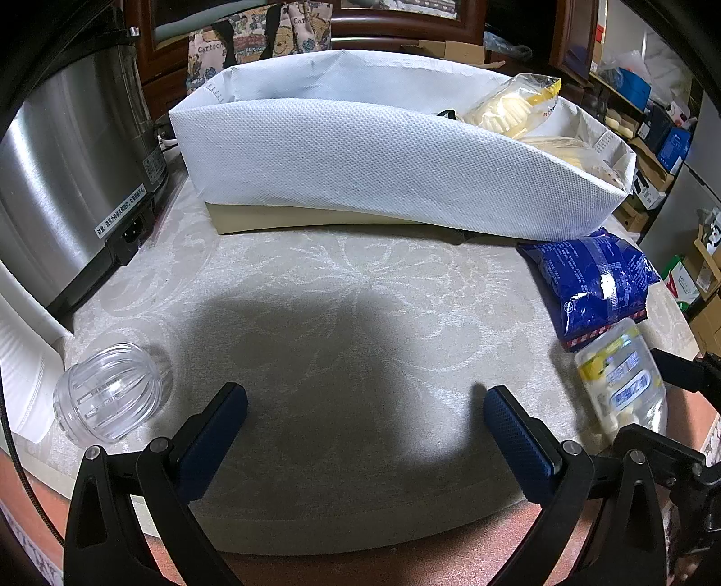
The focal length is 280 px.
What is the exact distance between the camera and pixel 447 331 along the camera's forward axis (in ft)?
0.423

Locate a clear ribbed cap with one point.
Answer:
(108, 397)

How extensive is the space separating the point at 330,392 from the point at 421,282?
2.97 inches

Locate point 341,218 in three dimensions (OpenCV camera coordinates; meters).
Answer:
(-0.013, -0.052, 0.157)

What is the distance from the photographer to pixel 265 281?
0.147 meters

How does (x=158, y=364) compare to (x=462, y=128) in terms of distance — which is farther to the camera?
(x=158, y=364)

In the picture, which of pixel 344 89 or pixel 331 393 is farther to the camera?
pixel 344 89

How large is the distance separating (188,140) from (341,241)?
0.109 meters

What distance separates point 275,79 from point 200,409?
231mm

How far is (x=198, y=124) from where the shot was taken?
0.092 m

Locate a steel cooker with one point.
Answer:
(59, 180)

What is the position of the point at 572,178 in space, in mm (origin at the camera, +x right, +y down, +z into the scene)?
(97, -60, 92)

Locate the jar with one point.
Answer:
[622, 383]

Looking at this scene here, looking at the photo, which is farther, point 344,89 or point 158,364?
point 344,89

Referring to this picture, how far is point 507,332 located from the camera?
0.129 m

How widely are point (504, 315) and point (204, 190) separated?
17.9 centimetres

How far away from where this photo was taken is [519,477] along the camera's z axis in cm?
6.8

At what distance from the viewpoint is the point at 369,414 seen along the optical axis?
0.106 m

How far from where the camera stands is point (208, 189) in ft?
0.419

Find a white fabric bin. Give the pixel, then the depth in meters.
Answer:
[383, 167], 0.110 meters

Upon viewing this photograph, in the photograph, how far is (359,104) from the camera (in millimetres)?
88
